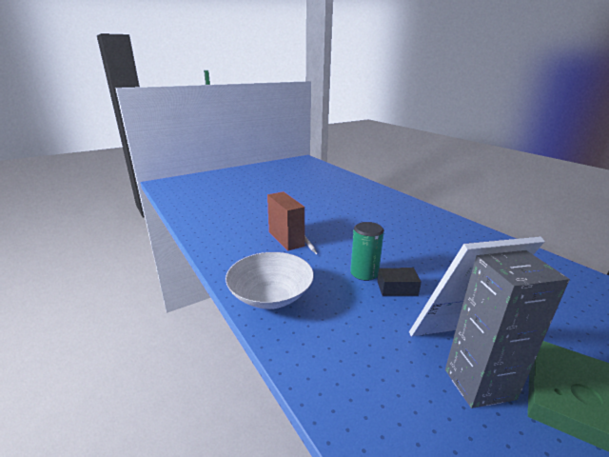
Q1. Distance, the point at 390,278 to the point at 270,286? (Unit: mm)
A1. approximately 259 mm

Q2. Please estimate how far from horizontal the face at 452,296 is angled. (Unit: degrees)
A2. approximately 70°

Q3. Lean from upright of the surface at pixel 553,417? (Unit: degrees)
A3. approximately 1°

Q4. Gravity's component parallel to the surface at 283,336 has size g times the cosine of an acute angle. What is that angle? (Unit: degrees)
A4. approximately 90°

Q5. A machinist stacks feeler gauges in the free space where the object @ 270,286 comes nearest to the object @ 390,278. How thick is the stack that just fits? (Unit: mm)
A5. approximately 150 mm

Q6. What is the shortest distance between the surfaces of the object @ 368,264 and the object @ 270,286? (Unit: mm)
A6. approximately 110 mm

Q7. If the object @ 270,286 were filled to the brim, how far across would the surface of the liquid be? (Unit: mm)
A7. approximately 174 mm

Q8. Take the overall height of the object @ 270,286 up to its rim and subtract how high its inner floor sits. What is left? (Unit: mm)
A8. approximately 56 mm

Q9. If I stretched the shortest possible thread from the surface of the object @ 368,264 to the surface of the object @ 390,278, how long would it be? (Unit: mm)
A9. approximately 9 mm

